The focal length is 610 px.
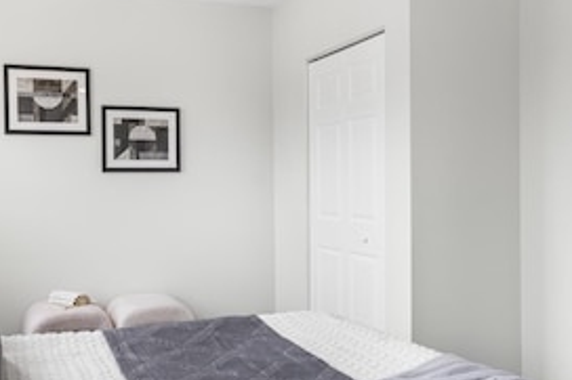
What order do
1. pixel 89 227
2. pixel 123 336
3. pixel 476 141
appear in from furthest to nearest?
pixel 89 227 > pixel 476 141 > pixel 123 336

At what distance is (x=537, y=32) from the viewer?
3445 mm

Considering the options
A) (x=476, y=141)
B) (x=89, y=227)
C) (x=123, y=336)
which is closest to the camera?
(x=123, y=336)

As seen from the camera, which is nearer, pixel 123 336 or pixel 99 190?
pixel 123 336

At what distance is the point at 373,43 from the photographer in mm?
3525

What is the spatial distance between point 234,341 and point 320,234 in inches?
74.9

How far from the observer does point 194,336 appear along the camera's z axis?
2260mm

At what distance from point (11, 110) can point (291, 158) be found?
1.95 metres

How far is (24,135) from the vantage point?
3.82 m

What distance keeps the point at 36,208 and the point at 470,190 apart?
266cm

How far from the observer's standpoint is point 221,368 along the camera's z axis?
6.31 feet

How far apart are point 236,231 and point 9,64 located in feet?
6.44

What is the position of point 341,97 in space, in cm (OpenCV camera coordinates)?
(31, -57, 383)

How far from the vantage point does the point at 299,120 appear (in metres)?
4.27

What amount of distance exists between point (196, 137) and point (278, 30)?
1.01 metres

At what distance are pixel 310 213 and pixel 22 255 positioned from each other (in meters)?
1.96

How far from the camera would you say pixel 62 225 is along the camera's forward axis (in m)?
3.91

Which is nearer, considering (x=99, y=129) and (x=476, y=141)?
(x=476, y=141)

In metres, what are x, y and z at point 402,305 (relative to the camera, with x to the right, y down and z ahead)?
(0.58, 0.60, 3.25)

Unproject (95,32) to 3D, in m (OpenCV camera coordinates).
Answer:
(-1.32, -1.08, 4.02)

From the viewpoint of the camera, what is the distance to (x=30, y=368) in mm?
1903

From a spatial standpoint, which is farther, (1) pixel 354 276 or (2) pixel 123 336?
(1) pixel 354 276

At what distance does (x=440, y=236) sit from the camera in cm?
327
